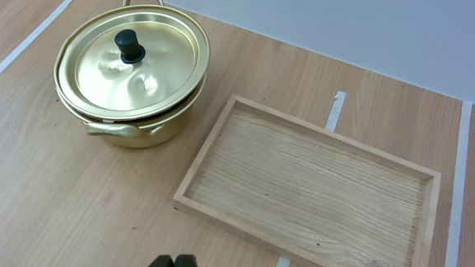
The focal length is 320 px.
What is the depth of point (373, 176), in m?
0.373
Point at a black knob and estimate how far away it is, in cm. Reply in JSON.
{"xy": [131, 51], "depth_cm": 33.2}
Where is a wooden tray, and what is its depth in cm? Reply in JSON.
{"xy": [343, 207], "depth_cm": 35.5}
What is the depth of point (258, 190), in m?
0.361
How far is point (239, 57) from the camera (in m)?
0.463
